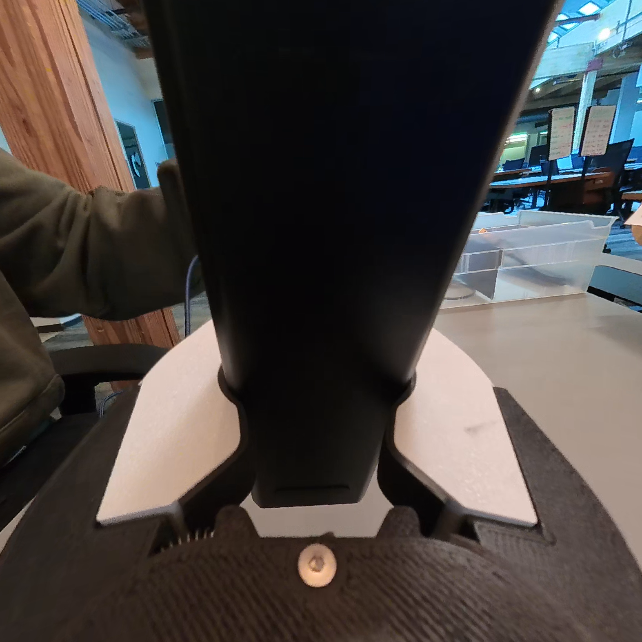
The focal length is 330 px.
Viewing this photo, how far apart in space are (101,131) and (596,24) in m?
7.399

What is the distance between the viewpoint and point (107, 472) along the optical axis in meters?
0.065

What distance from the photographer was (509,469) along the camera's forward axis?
0.068 meters

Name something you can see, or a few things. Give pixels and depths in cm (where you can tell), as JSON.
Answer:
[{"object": "long black USB hub", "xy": [332, 156], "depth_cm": 5.1}, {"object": "wooden post", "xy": [31, 71], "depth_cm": 71.2}, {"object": "clear plastic bin", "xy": [540, 258]}]

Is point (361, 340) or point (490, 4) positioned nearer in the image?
point (490, 4)

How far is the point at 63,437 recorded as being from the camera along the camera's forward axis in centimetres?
34.7

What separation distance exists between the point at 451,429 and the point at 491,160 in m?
0.056

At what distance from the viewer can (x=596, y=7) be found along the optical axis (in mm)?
5007

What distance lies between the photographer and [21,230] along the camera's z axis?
14.16 inches

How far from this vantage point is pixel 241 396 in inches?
3.28

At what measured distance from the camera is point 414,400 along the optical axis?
84 millimetres

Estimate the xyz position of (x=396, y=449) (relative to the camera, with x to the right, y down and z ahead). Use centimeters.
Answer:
(1.7, 2.9, 7.2)

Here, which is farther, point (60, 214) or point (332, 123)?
point (60, 214)

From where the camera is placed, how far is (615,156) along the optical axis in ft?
9.875

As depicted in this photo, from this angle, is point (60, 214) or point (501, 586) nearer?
point (501, 586)

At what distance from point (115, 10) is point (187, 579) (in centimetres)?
594.9

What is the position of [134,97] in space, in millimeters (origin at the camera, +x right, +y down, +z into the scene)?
(-2496, -2972, 4541)

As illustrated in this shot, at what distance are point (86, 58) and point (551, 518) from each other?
116.1 cm
